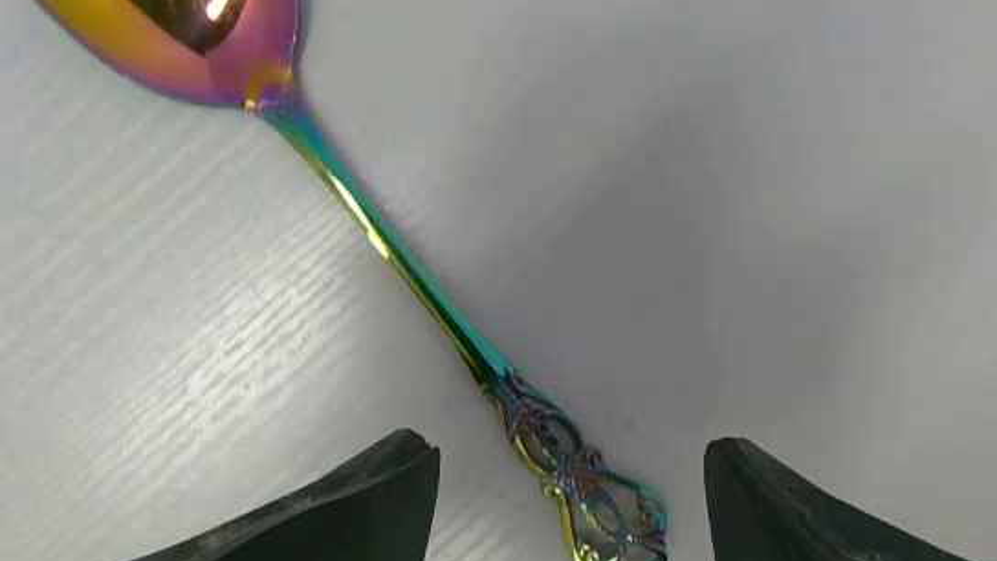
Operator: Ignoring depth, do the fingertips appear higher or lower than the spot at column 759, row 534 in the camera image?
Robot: higher
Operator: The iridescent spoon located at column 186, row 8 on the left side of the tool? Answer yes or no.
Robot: yes
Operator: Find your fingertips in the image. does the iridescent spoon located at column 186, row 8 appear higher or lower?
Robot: higher
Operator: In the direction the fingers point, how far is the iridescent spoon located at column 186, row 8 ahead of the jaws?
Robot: 55 mm
